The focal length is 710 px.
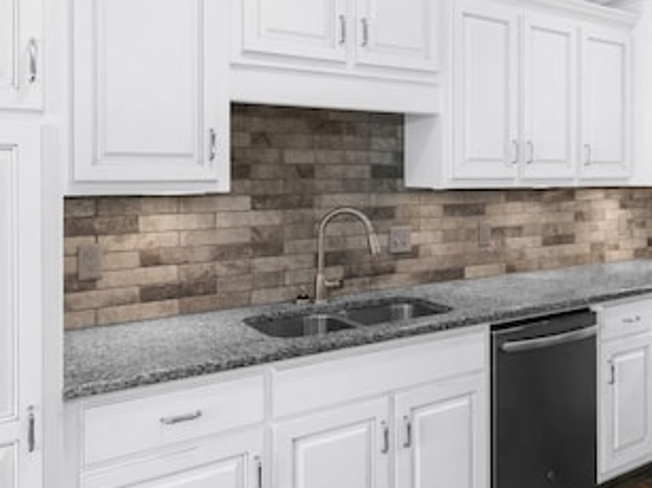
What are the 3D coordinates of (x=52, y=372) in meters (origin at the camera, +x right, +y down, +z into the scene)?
(-0.64, 0.30, 1.82)

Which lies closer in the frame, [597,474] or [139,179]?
[139,179]

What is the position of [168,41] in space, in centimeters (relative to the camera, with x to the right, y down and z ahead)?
(-49, -64, 226)

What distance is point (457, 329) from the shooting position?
8.51ft

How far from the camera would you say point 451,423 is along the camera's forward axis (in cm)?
262

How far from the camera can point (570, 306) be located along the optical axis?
2870 mm

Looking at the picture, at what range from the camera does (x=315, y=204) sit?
298cm

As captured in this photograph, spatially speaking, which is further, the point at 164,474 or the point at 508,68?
the point at 508,68

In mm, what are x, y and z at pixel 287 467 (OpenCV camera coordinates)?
(-106, 674, 2283)

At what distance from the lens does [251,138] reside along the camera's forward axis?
2791 mm

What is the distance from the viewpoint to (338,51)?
2563mm

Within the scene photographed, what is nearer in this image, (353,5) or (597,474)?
(353,5)

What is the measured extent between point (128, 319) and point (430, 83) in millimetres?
1447

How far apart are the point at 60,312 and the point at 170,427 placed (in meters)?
0.48

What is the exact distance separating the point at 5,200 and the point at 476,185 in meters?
1.95

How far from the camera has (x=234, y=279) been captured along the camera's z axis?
2.81m

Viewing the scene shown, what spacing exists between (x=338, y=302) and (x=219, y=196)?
0.65 meters

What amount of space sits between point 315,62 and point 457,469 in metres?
1.57

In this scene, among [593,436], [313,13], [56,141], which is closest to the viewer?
[56,141]

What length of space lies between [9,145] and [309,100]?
3.62ft

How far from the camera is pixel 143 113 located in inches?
88.4

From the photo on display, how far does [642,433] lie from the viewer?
10.7 ft

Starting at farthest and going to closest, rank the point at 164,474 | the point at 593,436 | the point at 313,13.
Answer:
1. the point at 593,436
2. the point at 313,13
3. the point at 164,474
